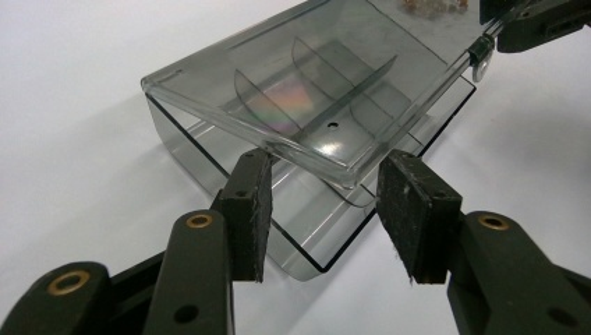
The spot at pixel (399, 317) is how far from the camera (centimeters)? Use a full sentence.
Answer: Relative to the camera, the spot at pixel (399, 317) sits at a depth of 17.2 cm.
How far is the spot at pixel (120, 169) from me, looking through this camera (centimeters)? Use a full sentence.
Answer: In this image, the depth of the spot at pixel (120, 169) is roughly 17.3 cm.
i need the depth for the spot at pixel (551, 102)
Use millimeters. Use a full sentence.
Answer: Looking through the camera, the spot at pixel (551, 102) is about 310 mm away.
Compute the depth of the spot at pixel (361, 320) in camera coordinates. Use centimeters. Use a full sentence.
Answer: The spot at pixel (361, 320) is at a depth of 16.6 cm.
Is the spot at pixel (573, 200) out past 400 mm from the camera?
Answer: no
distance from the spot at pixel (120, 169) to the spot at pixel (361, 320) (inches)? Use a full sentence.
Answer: The spot at pixel (120, 169) and the spot at pixel (361, 320) sit about 6.3 in from each other.
